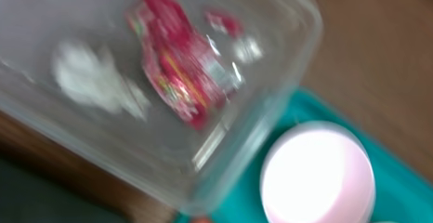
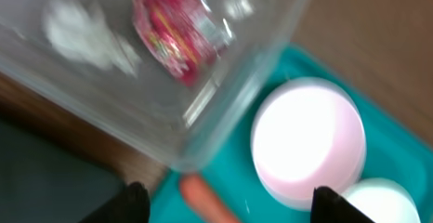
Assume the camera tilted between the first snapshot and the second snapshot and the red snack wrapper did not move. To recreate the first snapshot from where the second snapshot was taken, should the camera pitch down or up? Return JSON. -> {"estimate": "up"}
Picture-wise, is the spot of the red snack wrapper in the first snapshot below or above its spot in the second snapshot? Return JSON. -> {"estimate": "below"}
